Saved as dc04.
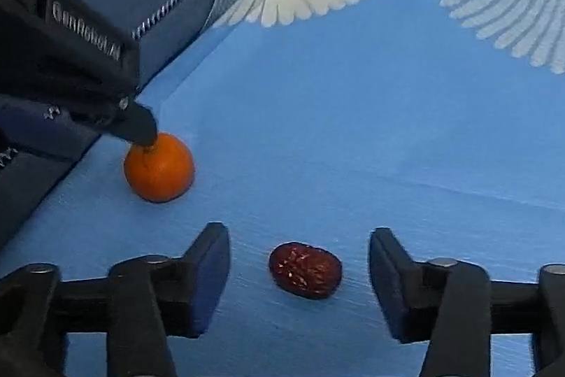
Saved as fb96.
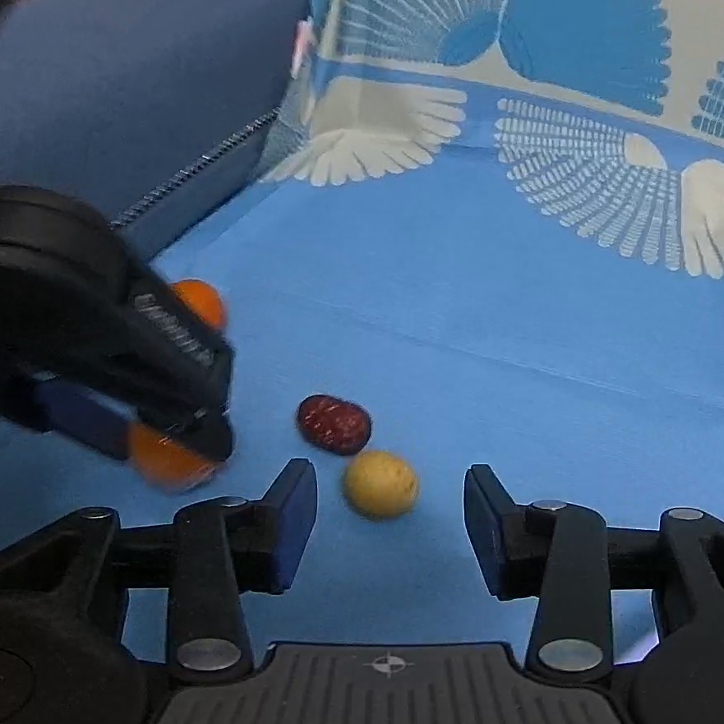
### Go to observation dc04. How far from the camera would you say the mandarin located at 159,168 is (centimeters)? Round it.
27 centimeters.

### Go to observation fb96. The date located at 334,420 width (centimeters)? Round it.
2 centimeters.

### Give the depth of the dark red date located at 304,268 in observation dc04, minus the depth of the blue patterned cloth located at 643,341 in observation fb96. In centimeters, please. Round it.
-8 centimeters.

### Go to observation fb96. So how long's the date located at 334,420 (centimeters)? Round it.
3 centimeters.

